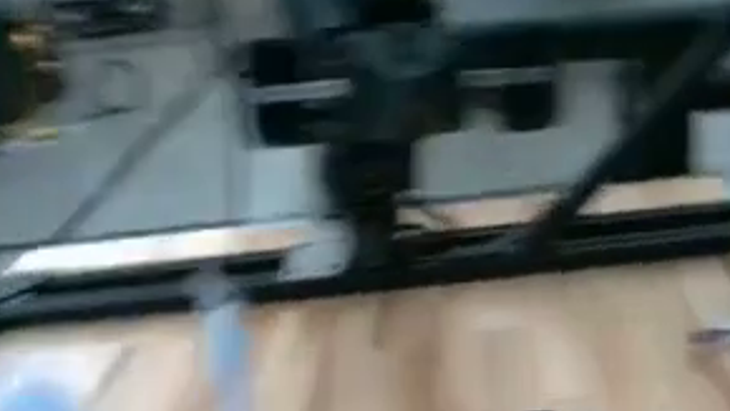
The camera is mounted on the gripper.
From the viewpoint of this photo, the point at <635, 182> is 33.1 inches away.
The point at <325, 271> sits 29.5 inches from the camera.
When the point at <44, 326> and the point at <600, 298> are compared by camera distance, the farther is the point at <44, 326>.
